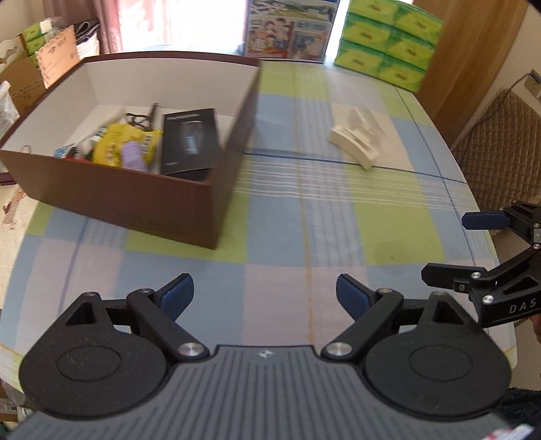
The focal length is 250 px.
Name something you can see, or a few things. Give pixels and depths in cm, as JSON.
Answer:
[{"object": "brown box", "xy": [135, 200], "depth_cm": 21.7}, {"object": "purple tube", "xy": [134, 159], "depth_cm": 28.4}, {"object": "black carton", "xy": [189, 144], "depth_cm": 30.0}, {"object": "cream plastic holder", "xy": [355, 140], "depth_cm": 37.6}, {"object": "yellow packet", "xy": [109, 144], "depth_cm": 30.7}]

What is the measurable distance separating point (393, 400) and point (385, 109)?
0.593m

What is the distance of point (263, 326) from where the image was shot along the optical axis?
0.240m

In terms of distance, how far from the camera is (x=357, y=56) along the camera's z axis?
0.543 metres

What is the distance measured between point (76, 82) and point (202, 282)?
0.415 metres

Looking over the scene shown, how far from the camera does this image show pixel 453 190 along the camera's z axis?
1.285ft

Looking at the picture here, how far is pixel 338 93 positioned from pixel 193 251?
45.3cm

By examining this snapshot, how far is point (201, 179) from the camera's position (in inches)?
11.50

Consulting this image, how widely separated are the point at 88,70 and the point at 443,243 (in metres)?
0.683

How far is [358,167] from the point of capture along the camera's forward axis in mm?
382

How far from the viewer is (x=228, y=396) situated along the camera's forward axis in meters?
0.045

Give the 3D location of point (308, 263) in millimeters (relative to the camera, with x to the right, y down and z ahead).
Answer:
(49, 54, 284)

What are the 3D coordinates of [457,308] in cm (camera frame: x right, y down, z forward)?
(7.1, 3.4, 6.9)

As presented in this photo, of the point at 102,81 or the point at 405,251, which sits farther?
the point at 102,81

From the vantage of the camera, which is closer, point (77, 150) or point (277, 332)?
point (277, 332)

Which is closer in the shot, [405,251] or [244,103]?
[244,103]

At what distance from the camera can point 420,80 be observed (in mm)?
534

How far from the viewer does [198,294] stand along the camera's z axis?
0.816 ft
